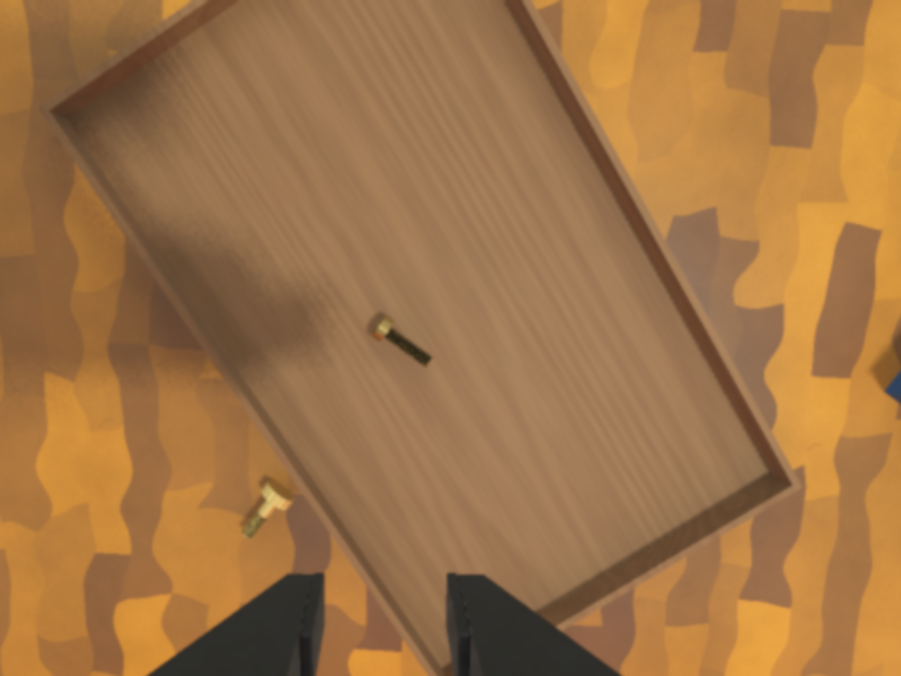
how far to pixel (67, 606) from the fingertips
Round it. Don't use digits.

twenty-five centimetres

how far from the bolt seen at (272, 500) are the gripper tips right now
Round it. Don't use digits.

eighteen centimetres

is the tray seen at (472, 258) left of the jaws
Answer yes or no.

no

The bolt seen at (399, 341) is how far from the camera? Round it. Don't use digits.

twenty-nine centimetres

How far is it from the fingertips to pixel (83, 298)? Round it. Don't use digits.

twenty-three centimetres

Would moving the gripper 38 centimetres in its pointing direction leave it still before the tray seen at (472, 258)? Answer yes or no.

no

